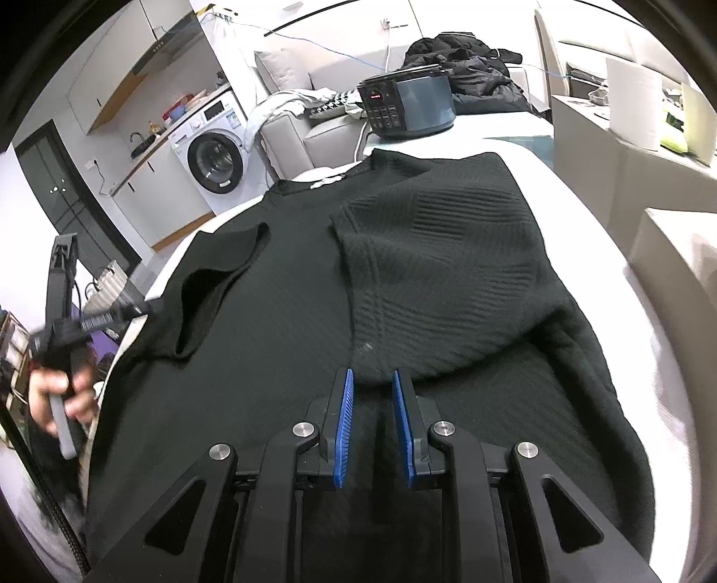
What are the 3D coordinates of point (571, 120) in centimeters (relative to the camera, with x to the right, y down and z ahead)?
(39.1, -36.4, 33.6)

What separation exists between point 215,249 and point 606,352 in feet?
1.422

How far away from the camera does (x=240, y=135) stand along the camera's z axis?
4.825ft

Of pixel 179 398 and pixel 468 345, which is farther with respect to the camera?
pixel 179 398

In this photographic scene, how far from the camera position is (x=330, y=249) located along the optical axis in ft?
0.843

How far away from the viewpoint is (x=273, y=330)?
215mm

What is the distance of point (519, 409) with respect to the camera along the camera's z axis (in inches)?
5.09

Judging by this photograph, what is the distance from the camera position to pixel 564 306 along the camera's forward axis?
128 millimetres

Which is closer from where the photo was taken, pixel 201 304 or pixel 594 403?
pixel 594 403

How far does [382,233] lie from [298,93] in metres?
1.586

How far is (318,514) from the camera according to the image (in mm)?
119

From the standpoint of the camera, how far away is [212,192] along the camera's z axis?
180.8cm

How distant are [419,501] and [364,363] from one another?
86mm

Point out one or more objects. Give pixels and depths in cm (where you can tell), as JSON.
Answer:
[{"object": "white worktop", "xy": [628, 287]}, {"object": "dark cooker", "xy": [403, 106], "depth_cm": 63.4}, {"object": "white paper roll", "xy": [634, 103]}, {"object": "washing machine", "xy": [215, 157], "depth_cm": 160.1}]

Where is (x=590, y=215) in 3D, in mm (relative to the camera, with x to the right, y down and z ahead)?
(208, -87, 189)

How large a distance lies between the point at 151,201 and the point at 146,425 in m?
2.849

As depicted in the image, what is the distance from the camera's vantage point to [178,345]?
240 mm

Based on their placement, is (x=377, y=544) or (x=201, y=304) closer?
(x=377, y=544)
